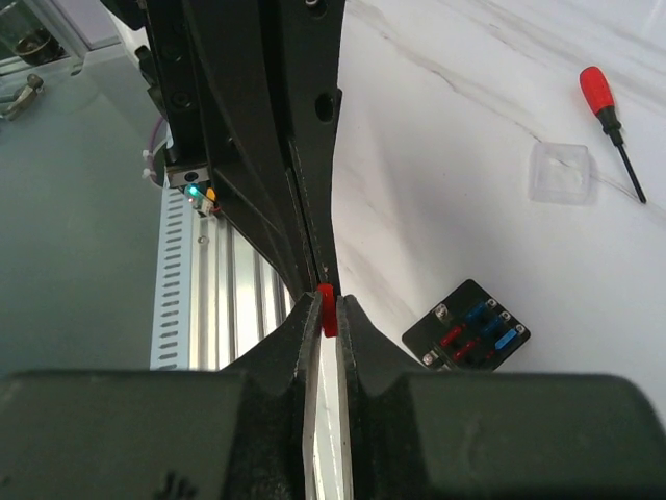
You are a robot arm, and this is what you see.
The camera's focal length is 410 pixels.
1. How much distance separates the camera from point x=91, y=89? Answer in a sentence.
Point x=91, y=89 sits about 64.1 cm away.
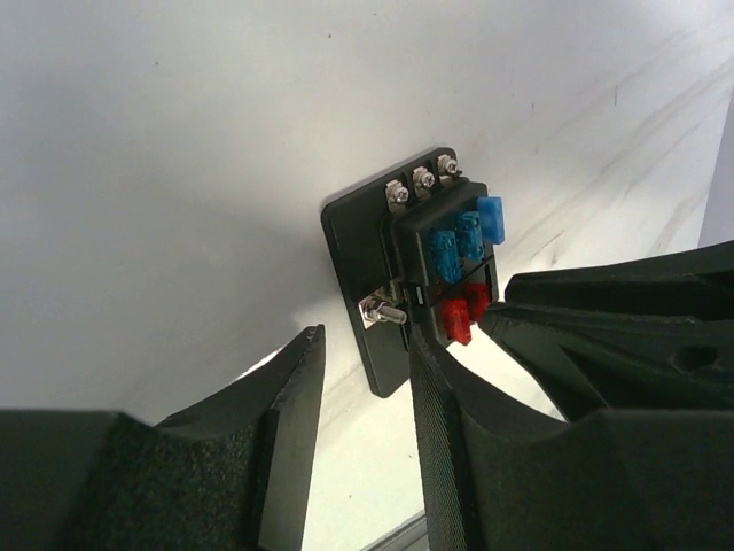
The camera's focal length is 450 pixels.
2. How much distance separates the camera from point x=215, y=387? Answer in a sentence.
Point x=215, y=387 sits about 13.8 cm away.
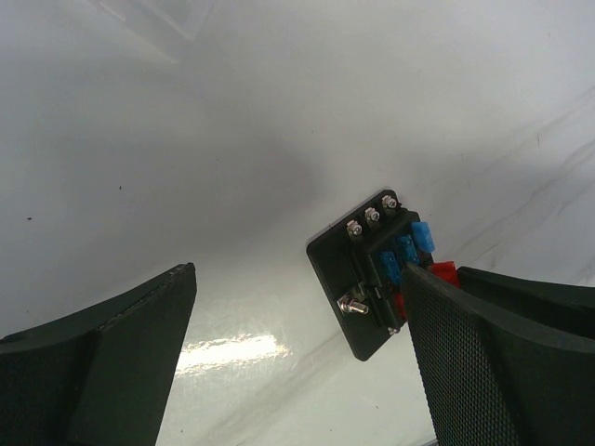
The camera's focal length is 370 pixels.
3. How much distance separates the camera from point x=216, y=107? Answer in a sentence.
Point x=216, y=107 sits about 16.7 cm away.
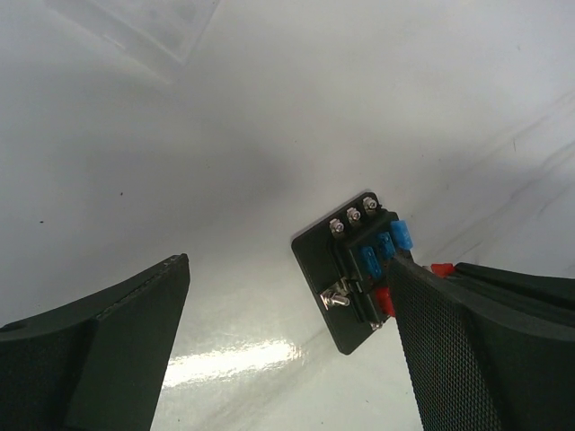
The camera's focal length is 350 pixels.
4. How much distance separates the camera from point x=457, y=159? Answer in a sentence.
Point x=457, y=159 sits about 28.5 cm away.
